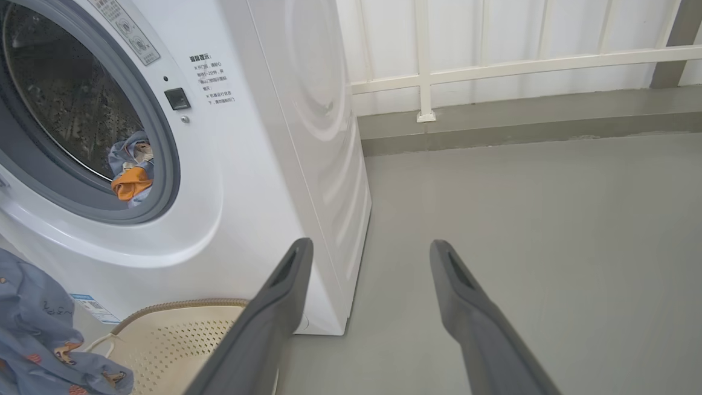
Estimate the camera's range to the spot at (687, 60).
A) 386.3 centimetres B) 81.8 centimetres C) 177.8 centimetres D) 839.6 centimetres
B
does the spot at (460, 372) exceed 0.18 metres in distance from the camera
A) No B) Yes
B
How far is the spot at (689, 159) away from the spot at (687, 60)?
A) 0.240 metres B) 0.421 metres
B
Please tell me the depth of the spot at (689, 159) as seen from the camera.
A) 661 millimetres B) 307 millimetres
A
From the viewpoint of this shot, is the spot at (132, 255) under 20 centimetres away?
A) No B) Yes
A
